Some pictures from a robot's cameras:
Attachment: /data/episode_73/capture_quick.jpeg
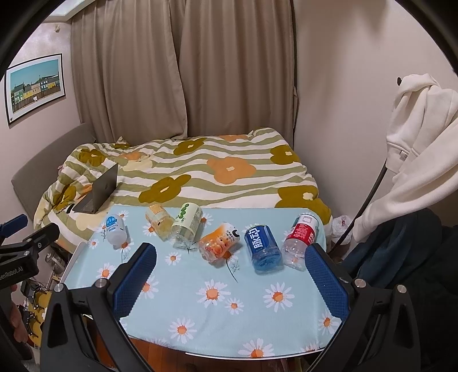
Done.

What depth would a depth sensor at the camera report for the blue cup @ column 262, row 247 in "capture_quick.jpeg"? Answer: 34.2 centimeters
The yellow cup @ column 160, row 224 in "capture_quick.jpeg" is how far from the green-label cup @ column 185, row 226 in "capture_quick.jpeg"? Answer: 7.4 centimeters
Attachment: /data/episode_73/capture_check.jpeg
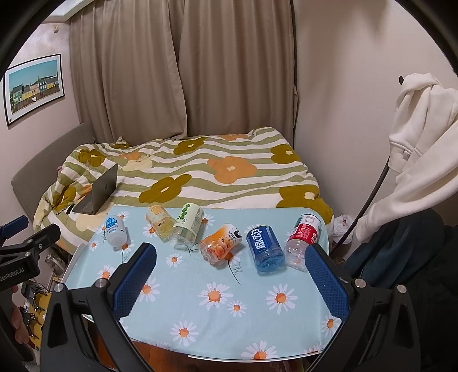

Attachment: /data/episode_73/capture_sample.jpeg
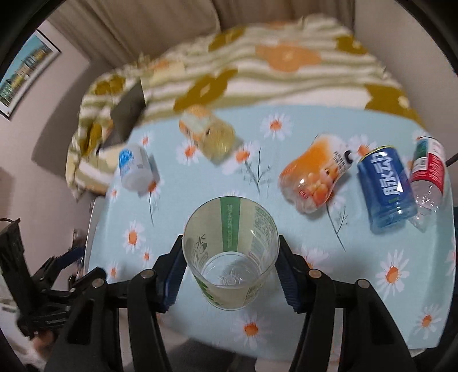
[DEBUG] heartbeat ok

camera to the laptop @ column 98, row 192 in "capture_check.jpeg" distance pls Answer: 78.8 centimeters
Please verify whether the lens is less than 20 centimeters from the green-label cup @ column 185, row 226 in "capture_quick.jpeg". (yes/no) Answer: no
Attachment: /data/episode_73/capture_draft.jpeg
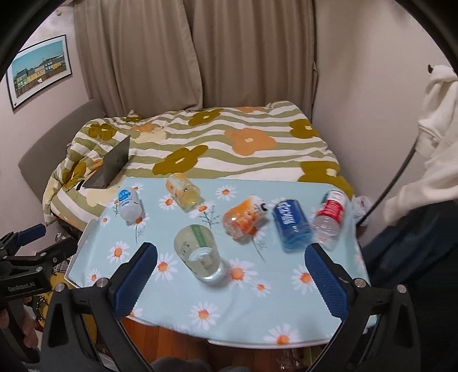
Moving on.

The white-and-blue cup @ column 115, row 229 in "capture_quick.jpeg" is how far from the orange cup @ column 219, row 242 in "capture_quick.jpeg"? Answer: 28.1 centimeters
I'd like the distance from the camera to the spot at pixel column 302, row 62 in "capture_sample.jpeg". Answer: 52.8 centimeters
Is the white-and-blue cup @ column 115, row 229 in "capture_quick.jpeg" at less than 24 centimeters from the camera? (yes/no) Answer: no
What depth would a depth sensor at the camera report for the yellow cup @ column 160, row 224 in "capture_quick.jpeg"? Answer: 41.5 centimeters
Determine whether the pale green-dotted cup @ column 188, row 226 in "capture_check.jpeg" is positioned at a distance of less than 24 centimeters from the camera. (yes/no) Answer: no
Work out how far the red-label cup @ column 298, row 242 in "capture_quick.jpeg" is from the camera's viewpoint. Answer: 34.6 centimeters
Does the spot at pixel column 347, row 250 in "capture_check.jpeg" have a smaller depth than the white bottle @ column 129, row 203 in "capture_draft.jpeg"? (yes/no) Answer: no
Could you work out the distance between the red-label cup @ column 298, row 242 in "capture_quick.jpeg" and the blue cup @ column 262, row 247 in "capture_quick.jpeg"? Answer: 8.3 centimeters
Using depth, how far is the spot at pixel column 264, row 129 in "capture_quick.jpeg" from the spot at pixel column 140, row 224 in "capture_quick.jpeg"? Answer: 130.9 centimeters
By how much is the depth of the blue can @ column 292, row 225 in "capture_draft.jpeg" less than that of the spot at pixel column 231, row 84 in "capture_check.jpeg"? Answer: 99.8 centimeters
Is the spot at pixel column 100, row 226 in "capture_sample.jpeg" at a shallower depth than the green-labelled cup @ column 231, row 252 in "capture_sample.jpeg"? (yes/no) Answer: no
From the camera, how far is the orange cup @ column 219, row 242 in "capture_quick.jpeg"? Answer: 36.7 centimeters
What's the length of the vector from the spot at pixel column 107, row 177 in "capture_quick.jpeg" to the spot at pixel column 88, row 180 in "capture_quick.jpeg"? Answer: 36.0 centimeters
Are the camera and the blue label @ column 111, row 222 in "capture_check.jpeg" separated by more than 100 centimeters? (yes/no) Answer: no
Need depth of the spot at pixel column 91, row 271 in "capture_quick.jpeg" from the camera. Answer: 33.9 centimeters
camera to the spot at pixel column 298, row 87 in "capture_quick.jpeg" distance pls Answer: 120.3 centimeters
